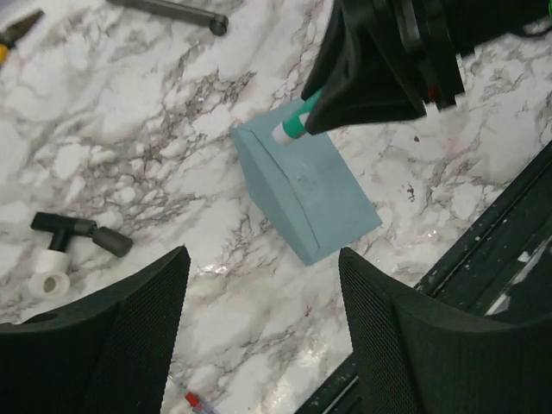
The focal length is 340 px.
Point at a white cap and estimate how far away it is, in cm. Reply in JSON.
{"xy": [48, 284], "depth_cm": 40.1}
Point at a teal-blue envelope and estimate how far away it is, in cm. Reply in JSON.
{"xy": [302, 185], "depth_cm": 47.2}
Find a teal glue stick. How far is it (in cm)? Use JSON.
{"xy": [290, 129], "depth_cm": 25.3}
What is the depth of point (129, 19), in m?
0.514
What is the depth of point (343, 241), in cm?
45.9
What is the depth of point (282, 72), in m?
0.505
